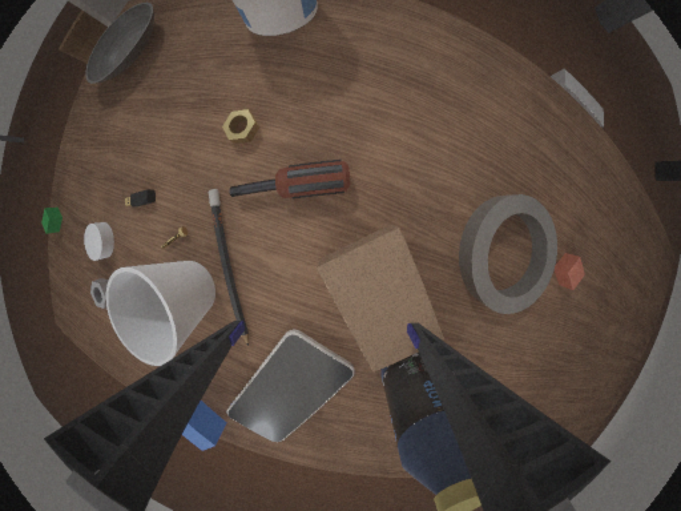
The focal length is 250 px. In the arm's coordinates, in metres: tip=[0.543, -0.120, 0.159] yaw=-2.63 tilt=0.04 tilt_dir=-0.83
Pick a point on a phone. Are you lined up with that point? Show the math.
Phone: pixel (290, 386)
Going straight down, the gripper lands at: (329, 291)
Gap right in the image ≈ -0.039 m
Gap up in the image ≈ -0.098 m
Image right, in the arm's axes = (cos(yaw), sin(yaw)) = (cos(-2.63), sin(-2.63)) = (-0.872, -0.490)
Image up, in the arm's axes = (-sin(yaw), cos(yaw)) = (0.490, -0.872)
Move = gap right × image right + gap up × image up = -0.039 × (-0.872, -0.490) + (-0.098) × (0.490, -0.872) = (-0.014, 0.105) m
Goal = tip + move = (0.543, -0.120) + (-0.014, 0.105) = (0.529, -0.015) m
Distance to move = √((-0.014)² + 0.105²) = 0.106 m
Lined up (within 0.02 m)? 0.106 ≥ 0.02, so no
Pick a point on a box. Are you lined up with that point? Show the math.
Box: pixel (379, 294)
Going straight down, the gripper lands at: (329, 291)
Gap right in the image ≈ 0.037 m
Gap up in the image ≈ 0.008 m
Image right, in the arm's axes = (cos(yaw), sin(yaw)) = (cos(-2.63), sin(-2.63)) = (-0.872, -0.490)
Image up, in the arm's axes = (-sin(yaw), cos(yaw)) = (0.490, -0.872)
Move = gap right × image right + gap up × image up = 0.037 × (-0.872, -0.490) + 0.008 × (0.490, -0.872) = (-0.028, -0.025) m
Goal = tip + move = (0.543, -0.120) + (-0.028, -0.025) = (0.515, -0.145) m
Distance to move = √((-0.028)² + (-0.025)²) = 0.038 m
Lined up (within 0.02 m)? 0.038 ≥ 0.02, so no
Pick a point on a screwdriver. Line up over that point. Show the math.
Screwdriver: pixel (302, 180)
Going straight down, the gripper lands at: (329, 291)
Gap right in the image ≈ -0.018 m
Gap up in the image ≈ 0.088 m
Image right, in the arm's axes = (cos(yaw), sin(yaw)) = (cos(-2.63), sin(-2.63)) = (-0.872, -0.490)
Image up, in the arm's axes = (-sin(yaw), cos(yaw)) = (0.490, -0.872)
Move = gap right × image right + gap up × image up = -0.018 × (-0.872, -0.490) + 0.088 × (0.490, -0.872) = (0.059, -0.068) m
Goal = tip + move = (0.543, -0.120) + (0.059, -0.068) = (0.602, -0.188) m
Distance to move = √(0.059² + (-0.068)²) = 0.090 m
Lined up to begin with (within 0.02 m)? 0.090 ≥ 0.02, so no
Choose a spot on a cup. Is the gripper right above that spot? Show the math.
Cup: pixel (148, 312)
Going straight down, the gripper lands at: (329, 291)
Gap right in the image ≈ -0.160 m
Gap up in the image ≈ -0.012 m
Image right, in the arm's axes = (cos(yaw), sin(yaw)) = (cos(-2.63), sin(-2.63)) = (-0.872, -0.490)
Image up, in the arm's axes = (-sin(yaw), cos(yaw)) = (0.490, -0.872)
Move = gap right × image right + gap up × image up = -0.160 × (-0.872, -0.490) + (-0.012) × (0.490, -0.872) = (0.134, 0.089) m
Goal = tip + move = (0.543, -0.120) + (0.134, 0.089) = (0.677, -0.031) m
Distance to move = √(0.134² + 0.089²) = 0.161 m
Lined up (within 0.02 m)? 0.161 ≥ 0.02, so no
